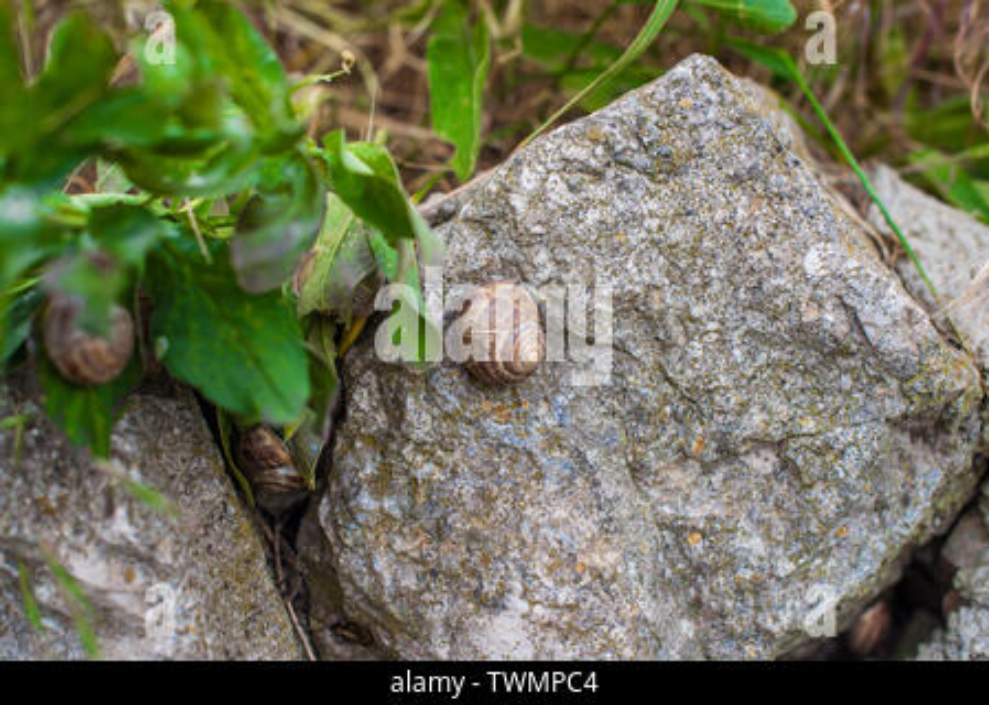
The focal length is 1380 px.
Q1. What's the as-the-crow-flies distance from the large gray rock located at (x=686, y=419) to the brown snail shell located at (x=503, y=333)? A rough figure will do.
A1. 0.06 m

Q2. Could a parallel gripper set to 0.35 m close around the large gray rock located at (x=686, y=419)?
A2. yep

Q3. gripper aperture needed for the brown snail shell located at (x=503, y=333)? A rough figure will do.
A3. 0.02 m

